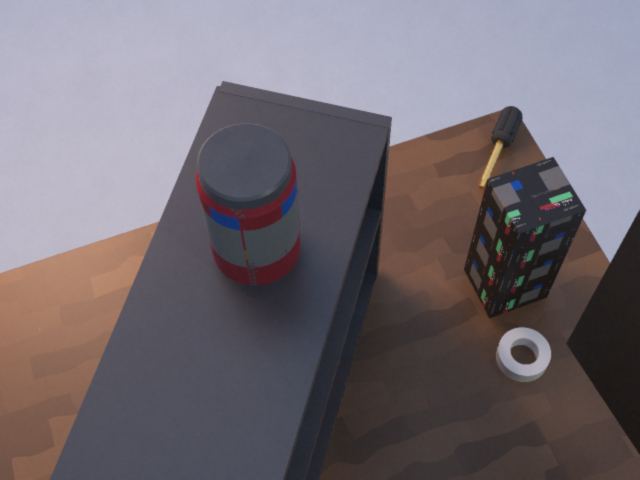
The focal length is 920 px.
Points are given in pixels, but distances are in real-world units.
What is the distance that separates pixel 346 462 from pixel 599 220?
45.33 inches

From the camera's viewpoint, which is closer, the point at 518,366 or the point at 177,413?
the point at 177,413

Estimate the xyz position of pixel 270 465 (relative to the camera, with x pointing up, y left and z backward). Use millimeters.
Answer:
(-167, 37, -683)

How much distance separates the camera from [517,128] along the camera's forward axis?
1.182m

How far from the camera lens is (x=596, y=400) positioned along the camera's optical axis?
101.7 cm

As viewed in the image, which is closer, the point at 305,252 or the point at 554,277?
the point at 305,252

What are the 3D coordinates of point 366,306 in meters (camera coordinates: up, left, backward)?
(-0.077, -0.054, -1.063)

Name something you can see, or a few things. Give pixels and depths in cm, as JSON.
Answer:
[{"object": "box", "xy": [522, 236], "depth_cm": 90.6}, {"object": "jar", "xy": [249, 203], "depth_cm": 64.8}]

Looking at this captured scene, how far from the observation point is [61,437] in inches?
39.53

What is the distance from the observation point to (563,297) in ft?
3.543

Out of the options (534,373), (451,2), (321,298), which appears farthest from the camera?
(451,2)

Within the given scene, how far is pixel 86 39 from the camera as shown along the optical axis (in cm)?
222.1

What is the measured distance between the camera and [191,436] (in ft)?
2.280

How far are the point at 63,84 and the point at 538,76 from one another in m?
1.107

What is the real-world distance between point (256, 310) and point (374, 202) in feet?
0.815

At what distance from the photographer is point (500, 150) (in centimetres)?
116.5

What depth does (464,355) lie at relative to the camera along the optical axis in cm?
104.5

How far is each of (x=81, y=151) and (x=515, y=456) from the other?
1371 mm
